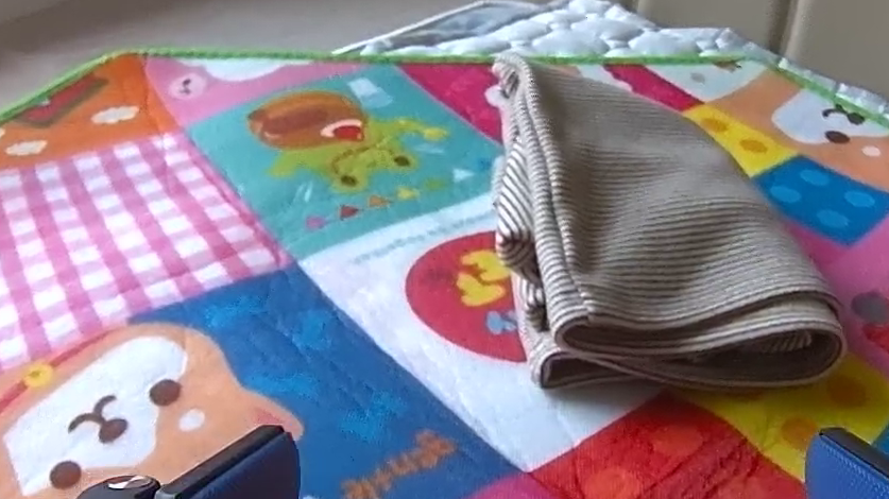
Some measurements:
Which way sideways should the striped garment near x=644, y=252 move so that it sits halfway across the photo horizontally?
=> left
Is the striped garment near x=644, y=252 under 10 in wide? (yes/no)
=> Yes.
